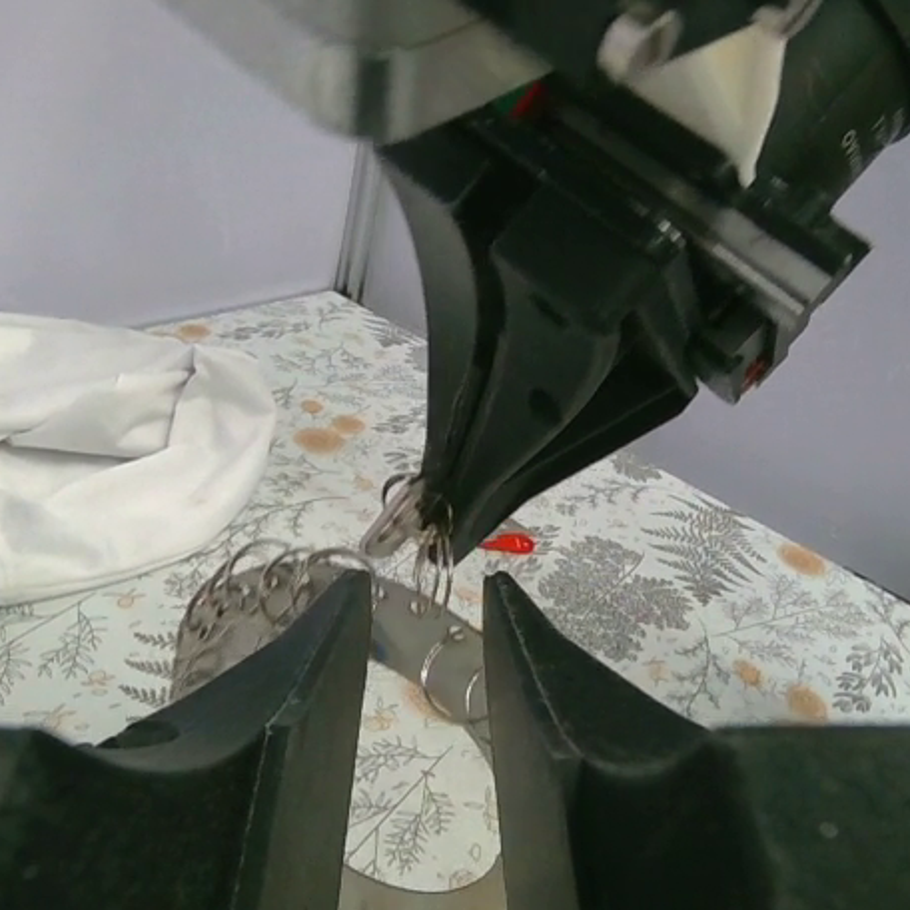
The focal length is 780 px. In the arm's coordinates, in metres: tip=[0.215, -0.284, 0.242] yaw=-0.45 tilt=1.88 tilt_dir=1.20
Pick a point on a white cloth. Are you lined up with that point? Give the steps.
White cloth: pixel (110, 444)
Where the gripper would land if lowered straight down: (422, 585)
Offset right in the picture ≈ -0.176 m
Offset up in the picture ≈ 0.346 m
Picture right, in the arm's axes = (cos(yaw), sin(yaw)) = (cos(-0.45), sin(-0.45)) = (0.900, -0.435)
Picture up, in the arm's axes = (-sin(yaw), cos(yaw)) = (0.435, 0.900)
Move = offset right × picture right + offset up × picture up = -0.176 × (0.900, -0.435) + 0.346 × (0.435, 0.900) = (-0.008, 0.388) m
Target = tip + move = (0.215, -0.284) + (-0.008, 0.388) = (0.207, 0.104) m
Distance to move = √((-0.008)² + 0.388²) = 0.388 m
Lined up (within 0.02 m)? 0.388 ≥ 0.02, so no
